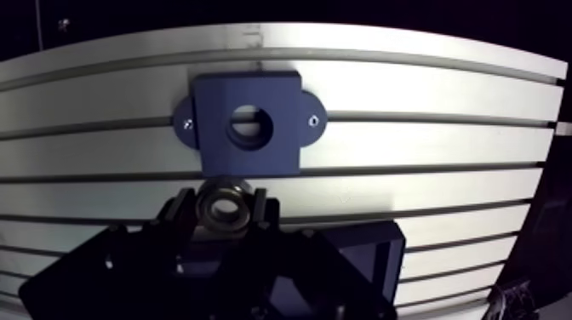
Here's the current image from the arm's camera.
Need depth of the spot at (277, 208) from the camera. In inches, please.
roughly 6.3 in
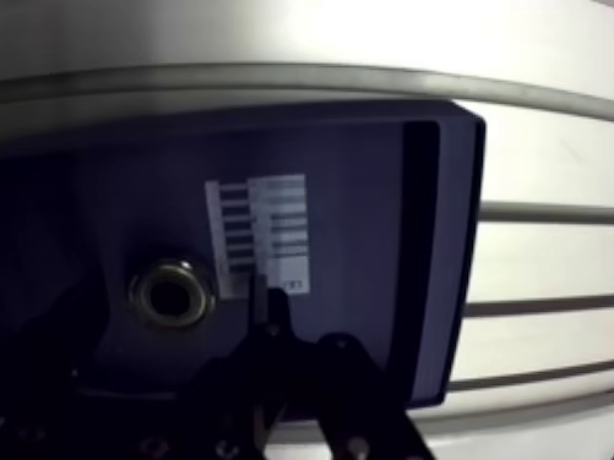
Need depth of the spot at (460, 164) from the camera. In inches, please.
roughly 5.7 in
